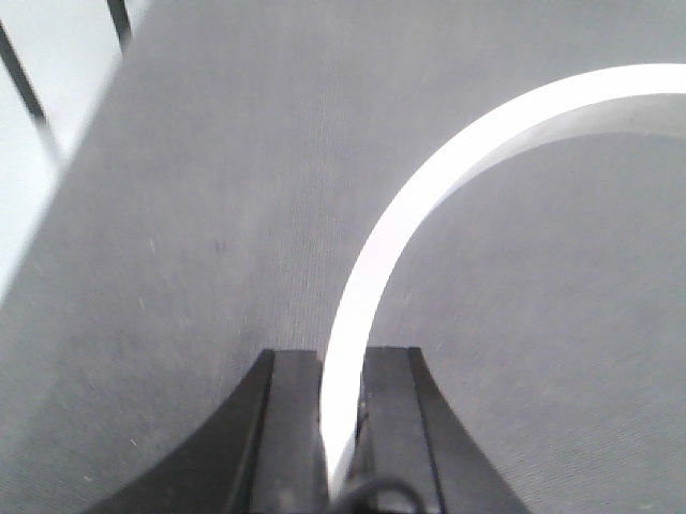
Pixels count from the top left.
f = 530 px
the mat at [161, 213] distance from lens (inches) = 14.2
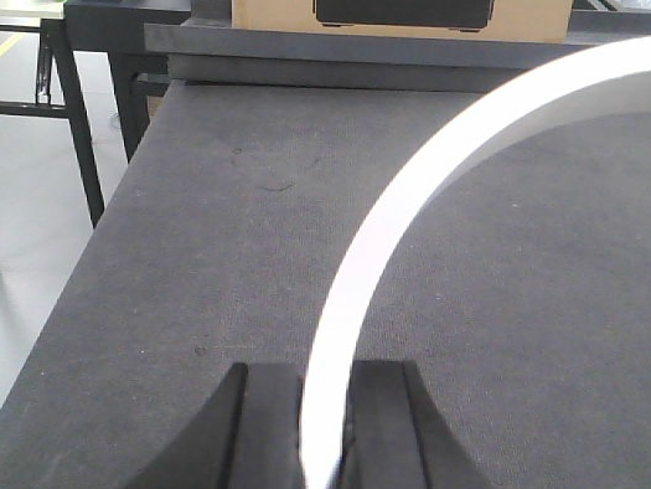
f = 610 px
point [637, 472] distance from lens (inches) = 15.7
